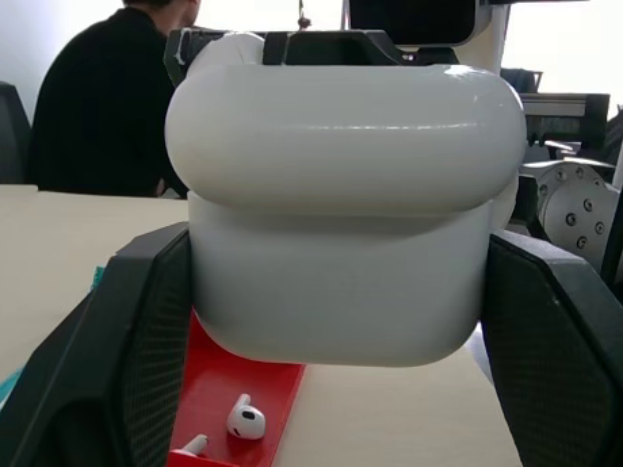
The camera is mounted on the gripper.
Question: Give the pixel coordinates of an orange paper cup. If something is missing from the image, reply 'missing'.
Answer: missing

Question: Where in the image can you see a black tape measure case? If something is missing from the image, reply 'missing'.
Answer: missing

